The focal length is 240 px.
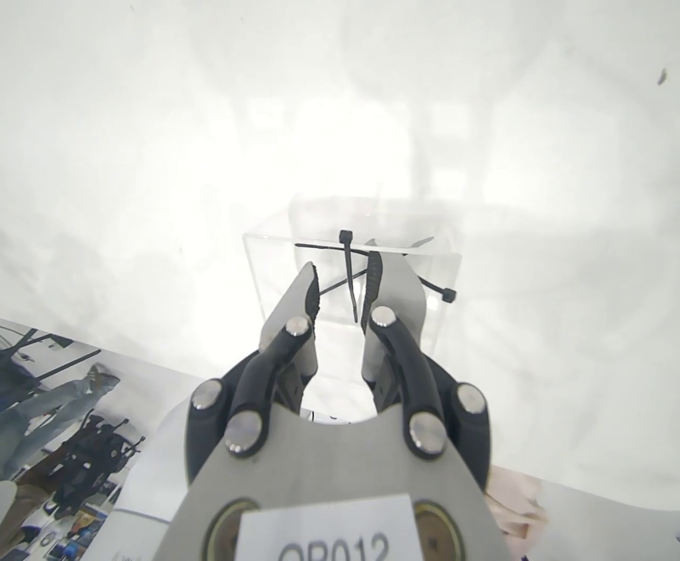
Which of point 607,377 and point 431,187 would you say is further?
point 607,377

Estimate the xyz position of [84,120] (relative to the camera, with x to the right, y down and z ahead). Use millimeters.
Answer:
(-160, -84, 138)

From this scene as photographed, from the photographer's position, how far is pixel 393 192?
0.393ft

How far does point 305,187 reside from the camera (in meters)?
0.128

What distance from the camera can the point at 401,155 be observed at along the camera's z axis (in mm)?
110

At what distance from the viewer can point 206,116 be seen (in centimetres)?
12.1

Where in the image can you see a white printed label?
(328, 532)

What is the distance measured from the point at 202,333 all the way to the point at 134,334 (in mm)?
96

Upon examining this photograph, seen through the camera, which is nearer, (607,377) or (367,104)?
(367,104)

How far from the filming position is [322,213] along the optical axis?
134mm

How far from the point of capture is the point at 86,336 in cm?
28.0

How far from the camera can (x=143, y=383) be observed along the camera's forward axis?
202.2 centimetres

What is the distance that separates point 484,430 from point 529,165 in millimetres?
103

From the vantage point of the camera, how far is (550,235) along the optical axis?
0.115 metres

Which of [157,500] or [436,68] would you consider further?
[157,500]

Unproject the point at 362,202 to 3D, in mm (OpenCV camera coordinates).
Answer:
(3, -32, 126)

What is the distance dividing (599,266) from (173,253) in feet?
0.885

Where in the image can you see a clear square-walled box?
(264, 277)

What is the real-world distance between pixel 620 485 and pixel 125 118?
0.445 meters
